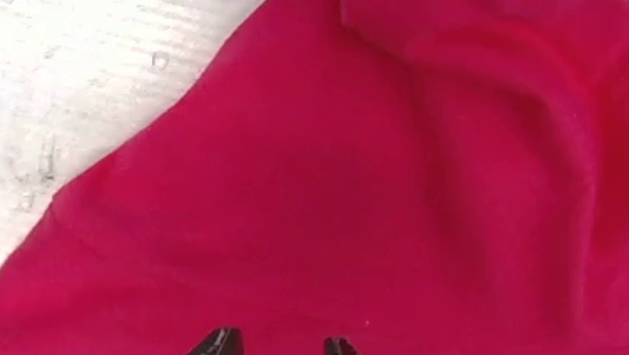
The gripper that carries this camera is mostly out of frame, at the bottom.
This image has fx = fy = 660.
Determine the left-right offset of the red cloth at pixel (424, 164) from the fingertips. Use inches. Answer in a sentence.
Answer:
The lateral shift required before the jaws line up with the red cloth at pixel (424, 164) is 1.6 inches to the right.
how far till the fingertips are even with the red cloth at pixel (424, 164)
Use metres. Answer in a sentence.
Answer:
The approach-axis offset between the TCP and the red cloth at pixel (424, 164) is 0.070 metres.
